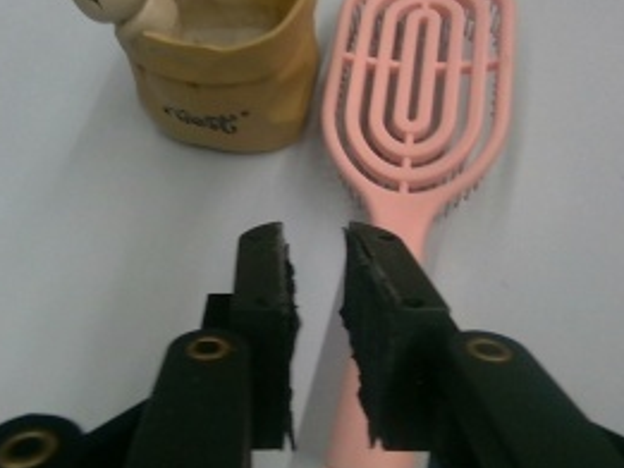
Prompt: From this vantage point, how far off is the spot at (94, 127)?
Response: 257mm.

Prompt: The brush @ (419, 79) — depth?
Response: 221mm.

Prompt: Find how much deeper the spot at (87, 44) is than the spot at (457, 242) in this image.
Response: 47mm.

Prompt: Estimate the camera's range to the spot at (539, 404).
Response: 63mm.

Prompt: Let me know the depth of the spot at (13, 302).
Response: 228mm.

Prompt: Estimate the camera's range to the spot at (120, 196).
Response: 243mm.

